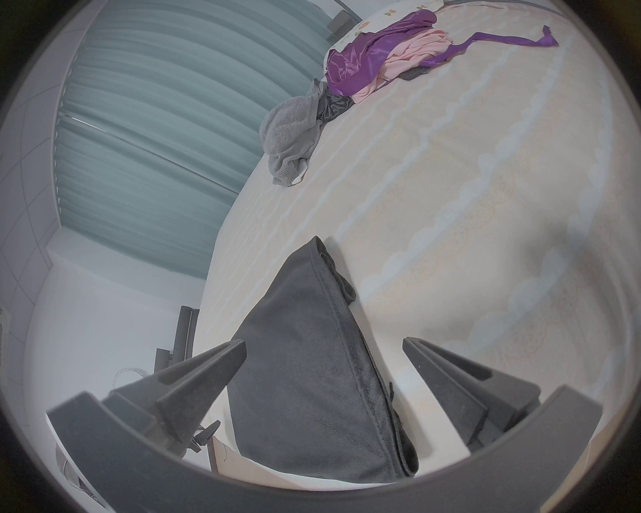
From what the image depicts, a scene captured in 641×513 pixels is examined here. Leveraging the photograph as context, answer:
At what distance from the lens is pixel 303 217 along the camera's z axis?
27.2 centimetres

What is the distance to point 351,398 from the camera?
0.104 meters

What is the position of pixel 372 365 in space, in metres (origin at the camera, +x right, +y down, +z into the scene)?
(0.037, 0.078, 0.109)

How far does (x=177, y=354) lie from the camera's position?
154.4 cm

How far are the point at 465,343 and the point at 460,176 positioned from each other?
12.0 cm

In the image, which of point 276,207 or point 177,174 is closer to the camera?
point 276,207

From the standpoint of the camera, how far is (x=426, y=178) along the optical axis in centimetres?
13.0

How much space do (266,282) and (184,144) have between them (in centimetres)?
162.1

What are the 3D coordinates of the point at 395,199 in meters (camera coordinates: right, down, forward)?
(0.070, -0.053, 0.149)

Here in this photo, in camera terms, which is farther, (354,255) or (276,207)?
(276,207)

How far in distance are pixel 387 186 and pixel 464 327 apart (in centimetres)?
14.1

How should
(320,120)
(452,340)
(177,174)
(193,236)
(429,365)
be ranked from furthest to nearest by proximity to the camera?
(193,236)
(177,174)
(320,120)
(452,340)
(429,365)

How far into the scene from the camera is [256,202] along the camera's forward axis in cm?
59.0

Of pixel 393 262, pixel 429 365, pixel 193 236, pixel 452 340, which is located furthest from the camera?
pixel 193 236

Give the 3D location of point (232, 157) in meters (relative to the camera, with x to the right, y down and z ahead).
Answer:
(-0.754, -0.860, 1.265)

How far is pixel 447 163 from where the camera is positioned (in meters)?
0.116

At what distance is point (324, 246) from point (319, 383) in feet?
0.451

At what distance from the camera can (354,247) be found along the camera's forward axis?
17.0 centimetres

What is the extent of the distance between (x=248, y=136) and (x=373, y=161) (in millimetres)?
1470

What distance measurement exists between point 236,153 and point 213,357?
5.419 feet

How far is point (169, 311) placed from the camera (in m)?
1.978

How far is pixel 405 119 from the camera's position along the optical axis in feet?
0.551

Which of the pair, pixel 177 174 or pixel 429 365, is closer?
pixel 429 365
